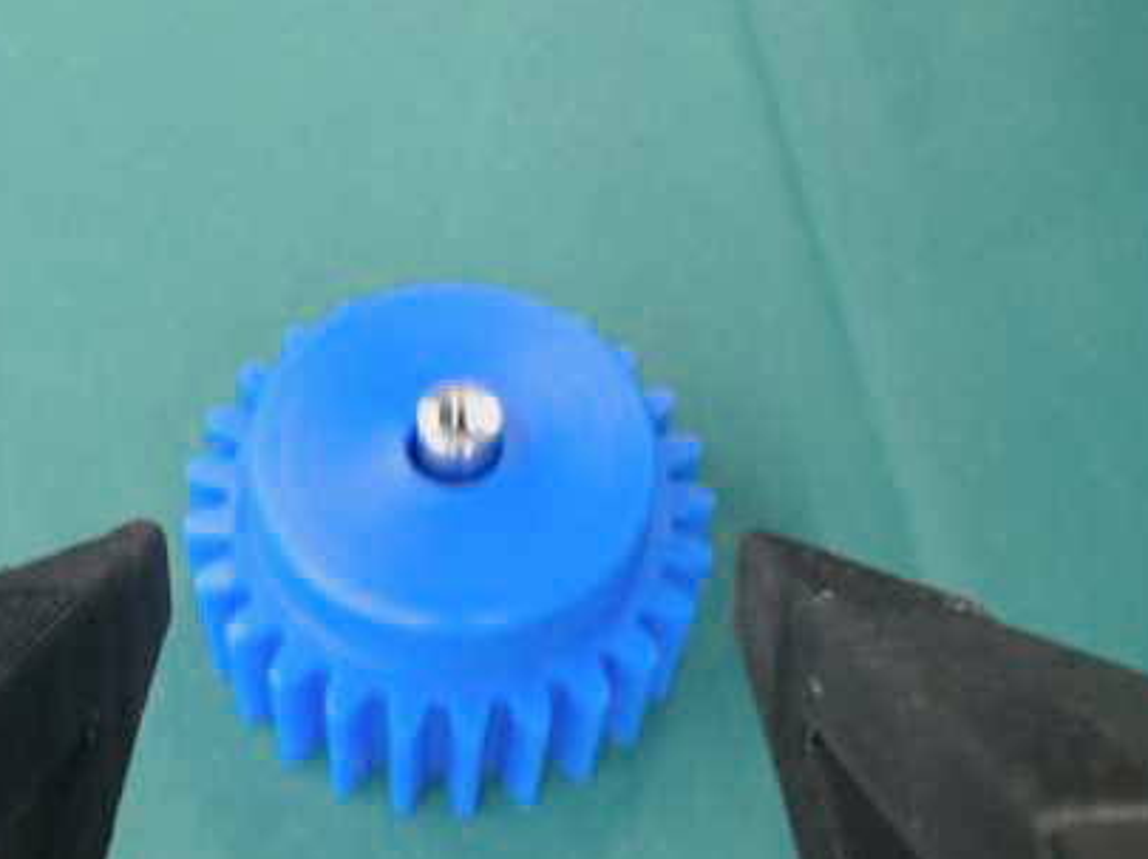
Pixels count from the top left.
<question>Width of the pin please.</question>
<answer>0.5 inches.</answer>
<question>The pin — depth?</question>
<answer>10.2 inches.</answer>
